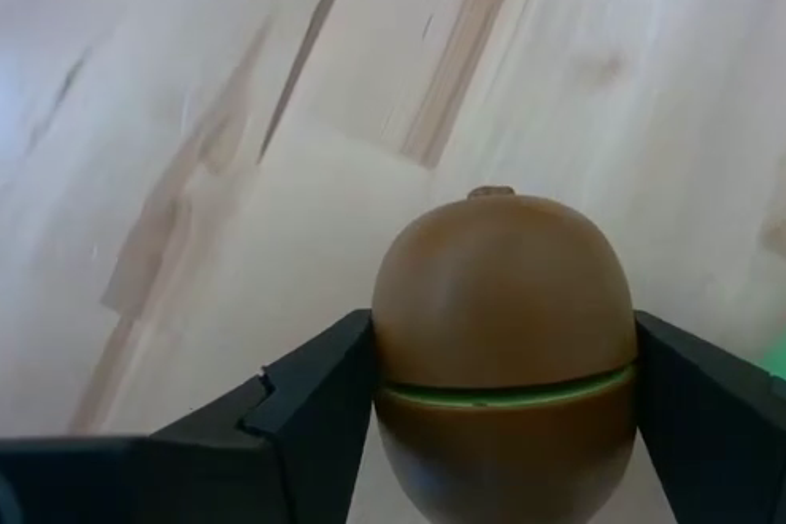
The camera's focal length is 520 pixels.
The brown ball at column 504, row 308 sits 20 mm from the gripper's fingertips.
